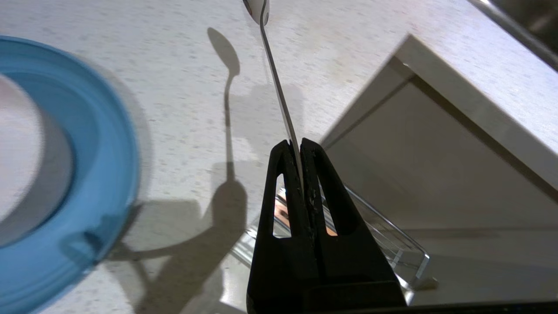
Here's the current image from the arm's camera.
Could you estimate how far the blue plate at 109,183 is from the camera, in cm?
21.3cm.
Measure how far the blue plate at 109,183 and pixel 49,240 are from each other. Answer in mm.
54mm.
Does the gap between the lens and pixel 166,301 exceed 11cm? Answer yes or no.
Yes.
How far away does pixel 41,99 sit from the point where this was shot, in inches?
8.7in.
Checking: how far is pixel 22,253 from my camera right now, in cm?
19.2cm.
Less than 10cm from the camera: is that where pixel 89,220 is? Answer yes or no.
No.
